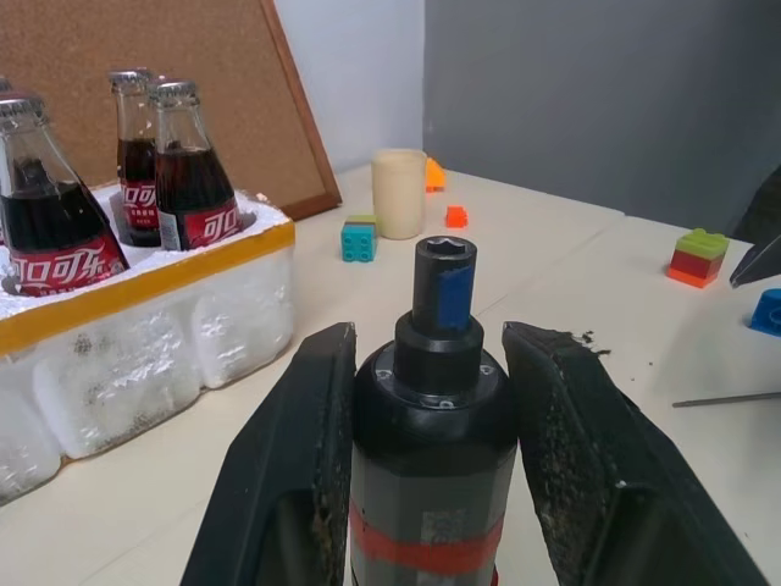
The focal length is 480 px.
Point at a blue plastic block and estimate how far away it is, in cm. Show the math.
Location: (359, 237)
Endpoints: (359, 224), (359, 260)
Apparent size = 260 - 224 = 36 px
Physical size ~ 3.7 cm
Distance = focal length * physical size / apparent size = 480 * 3.7 / 36 = 49.3 cm
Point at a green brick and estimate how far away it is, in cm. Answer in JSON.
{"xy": [698, 243], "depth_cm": 42.2}
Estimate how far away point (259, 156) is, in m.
0.545
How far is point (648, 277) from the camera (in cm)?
44.8
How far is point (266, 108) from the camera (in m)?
0.543
